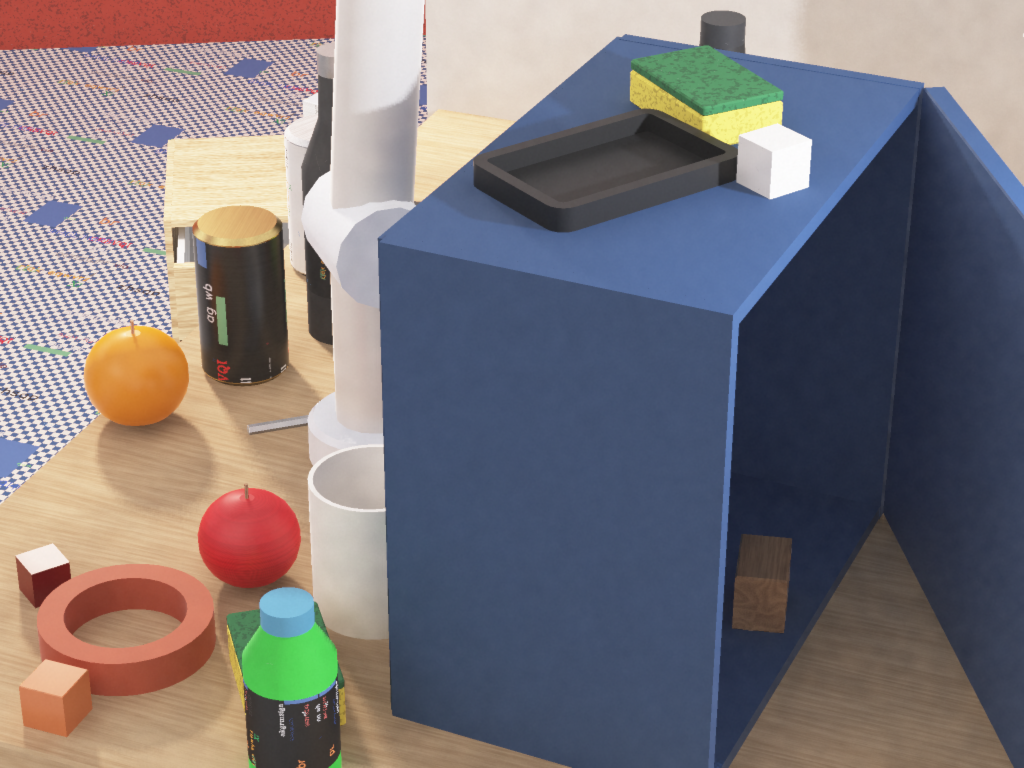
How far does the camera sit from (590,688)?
4.323 ft

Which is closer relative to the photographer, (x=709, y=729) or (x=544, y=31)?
(x=709, y=729)

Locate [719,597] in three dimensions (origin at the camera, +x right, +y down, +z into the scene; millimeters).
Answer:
(112, 115, 1254)

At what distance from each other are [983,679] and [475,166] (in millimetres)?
434

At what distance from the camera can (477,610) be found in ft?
4.36

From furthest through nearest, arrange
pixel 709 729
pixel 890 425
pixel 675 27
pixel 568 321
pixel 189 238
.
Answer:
pixel 189 238
pixel 675 27
pixel 890 425
pixel 709 729
pixel 568 321

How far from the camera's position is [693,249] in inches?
48.62

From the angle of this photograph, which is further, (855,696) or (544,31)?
(544,31)

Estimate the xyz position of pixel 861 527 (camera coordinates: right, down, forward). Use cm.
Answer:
(23.3, 9.6, 155.8)

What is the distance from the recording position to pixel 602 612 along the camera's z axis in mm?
1289

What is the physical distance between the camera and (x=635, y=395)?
121.5 centimetres

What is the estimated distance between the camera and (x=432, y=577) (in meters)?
1.33

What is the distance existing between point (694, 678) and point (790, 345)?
34.1 centimetres

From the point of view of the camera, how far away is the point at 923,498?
4.891ft

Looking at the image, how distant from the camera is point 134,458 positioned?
1.65m

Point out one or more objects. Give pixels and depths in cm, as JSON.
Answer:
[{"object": "bottle", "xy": [291, 687], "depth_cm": 128.7}, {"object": "sponge", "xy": [706, 92], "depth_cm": 135.4}]

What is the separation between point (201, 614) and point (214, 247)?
34.5cm

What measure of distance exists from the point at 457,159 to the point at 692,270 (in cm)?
92.4
